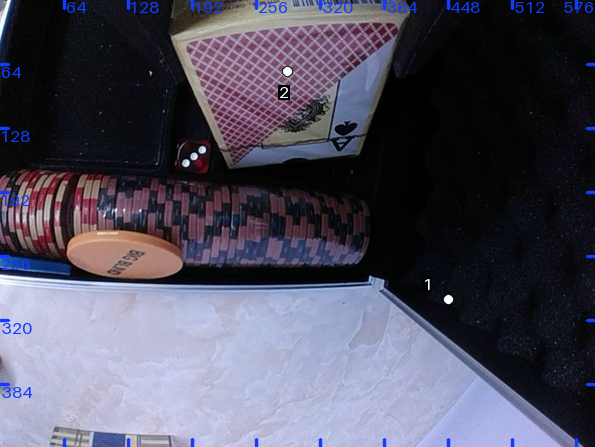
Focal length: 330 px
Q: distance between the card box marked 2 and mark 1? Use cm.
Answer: 12.0cm
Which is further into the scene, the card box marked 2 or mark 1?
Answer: mark 1
